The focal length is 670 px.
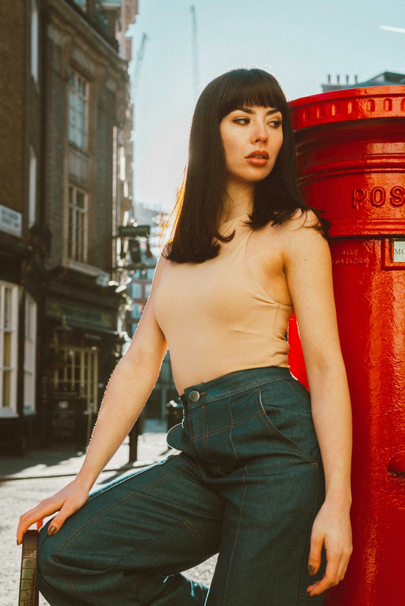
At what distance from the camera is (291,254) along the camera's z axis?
1734 millimetres

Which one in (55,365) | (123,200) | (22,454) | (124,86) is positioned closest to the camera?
(22,454)

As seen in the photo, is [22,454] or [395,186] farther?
[22,454]

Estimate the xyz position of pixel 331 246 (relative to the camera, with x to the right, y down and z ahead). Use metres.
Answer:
(0.39, -0.17, 2.01)

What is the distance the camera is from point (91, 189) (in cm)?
2030

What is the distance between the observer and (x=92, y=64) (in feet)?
67.7

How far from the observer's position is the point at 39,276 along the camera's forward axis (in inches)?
636

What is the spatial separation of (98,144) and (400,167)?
19970mm

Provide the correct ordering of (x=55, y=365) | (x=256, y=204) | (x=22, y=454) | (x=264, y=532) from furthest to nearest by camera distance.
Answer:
1. (x=55, y=365)
2. (x=22, y=454)
3. (x=256, y=204)
4. (x=264, y=532)

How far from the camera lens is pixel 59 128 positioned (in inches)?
713

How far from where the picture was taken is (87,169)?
20141 millimetres

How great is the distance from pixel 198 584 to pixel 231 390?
621 millimetres

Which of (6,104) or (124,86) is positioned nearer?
(6,104)

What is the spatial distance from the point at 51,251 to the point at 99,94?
249 inches

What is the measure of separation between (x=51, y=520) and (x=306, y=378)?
87 cm

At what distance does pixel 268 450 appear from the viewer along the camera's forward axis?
1.62 m

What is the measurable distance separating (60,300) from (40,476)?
29.4ft

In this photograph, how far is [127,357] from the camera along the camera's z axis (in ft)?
6.66

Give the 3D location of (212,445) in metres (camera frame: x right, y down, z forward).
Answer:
(0.03, 0.36, 1.68)

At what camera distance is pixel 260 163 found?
1891mm

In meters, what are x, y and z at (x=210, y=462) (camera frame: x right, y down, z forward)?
(0.02, 0.41, 1.71)

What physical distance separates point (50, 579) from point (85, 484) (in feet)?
0.84

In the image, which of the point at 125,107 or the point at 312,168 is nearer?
the point at 312,168
